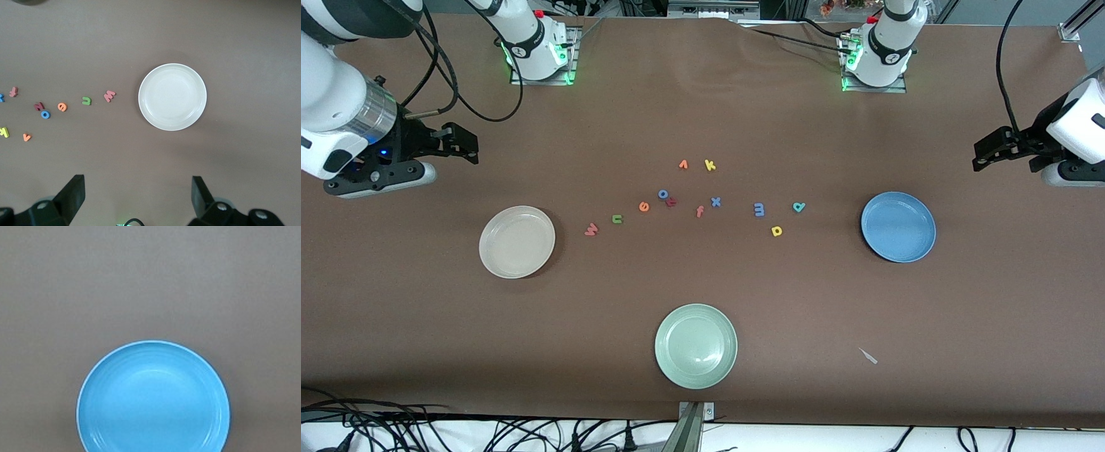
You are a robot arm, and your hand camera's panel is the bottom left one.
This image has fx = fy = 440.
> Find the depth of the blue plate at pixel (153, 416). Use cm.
58.2
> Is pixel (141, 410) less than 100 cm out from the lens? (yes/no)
Yes.
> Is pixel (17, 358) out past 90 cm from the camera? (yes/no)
No.
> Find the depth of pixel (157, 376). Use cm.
58.0
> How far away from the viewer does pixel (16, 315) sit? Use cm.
59.1
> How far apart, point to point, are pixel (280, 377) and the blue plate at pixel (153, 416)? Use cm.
17.5
